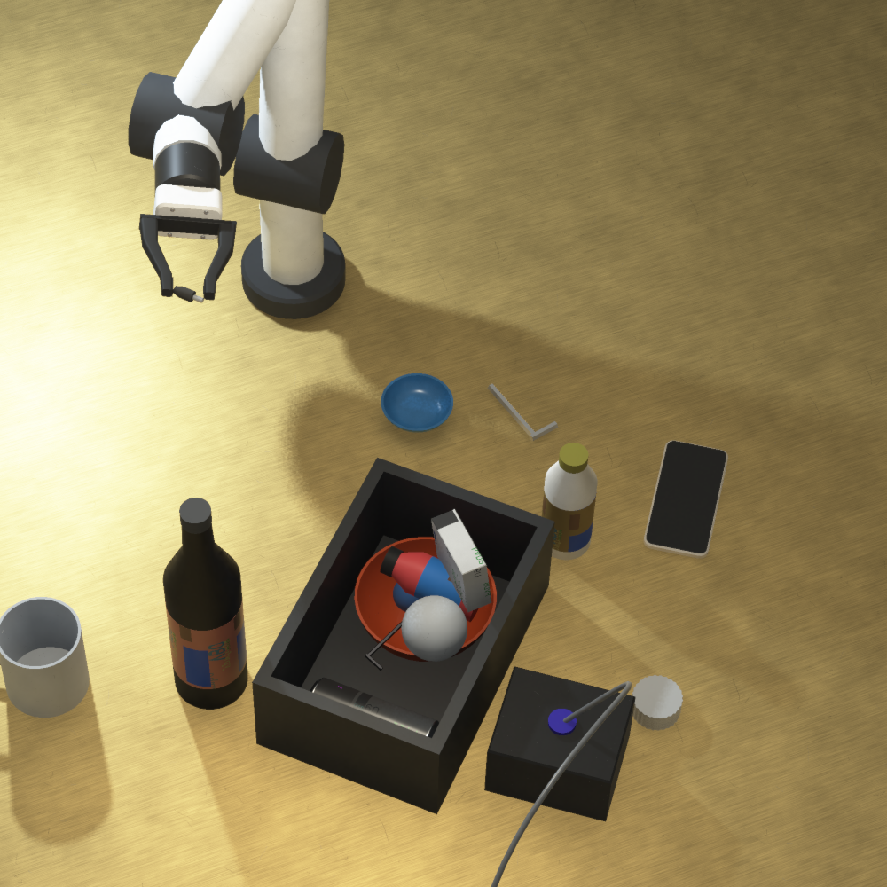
Would a 0.12 meters slot accommodate the bowl near (x=417, y=403) widthwise? Write 1 for yes and 0 for no.
1

how wide would u say the cap is
Give it in m.
0.05 meters.

depth of the cap
Give it in m.
2.68 meters.

I want to know how far the box is from the camera. Give it in m.
2.62 meters.

